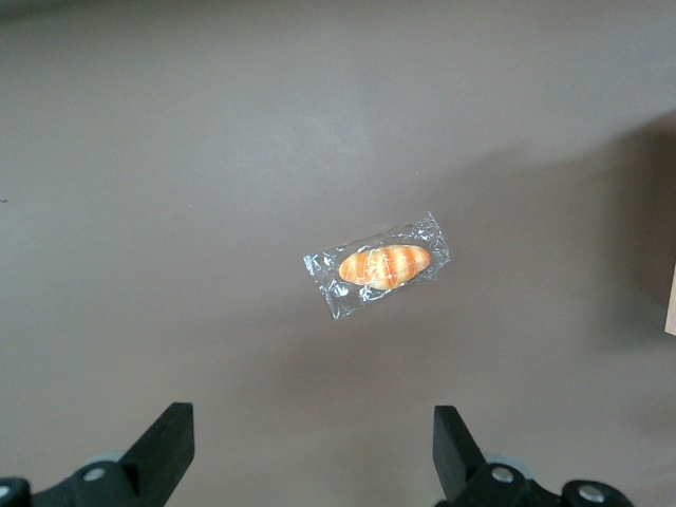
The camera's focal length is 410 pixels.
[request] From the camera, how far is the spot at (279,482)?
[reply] 66.7 centimeters
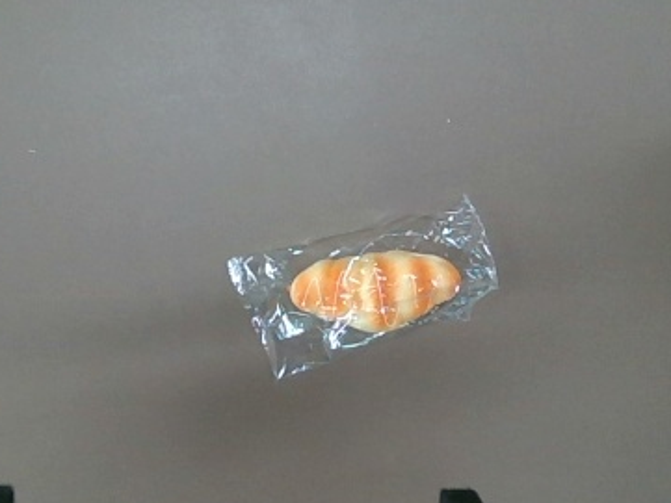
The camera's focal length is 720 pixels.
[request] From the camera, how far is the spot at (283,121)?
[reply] 58.3 centimeters
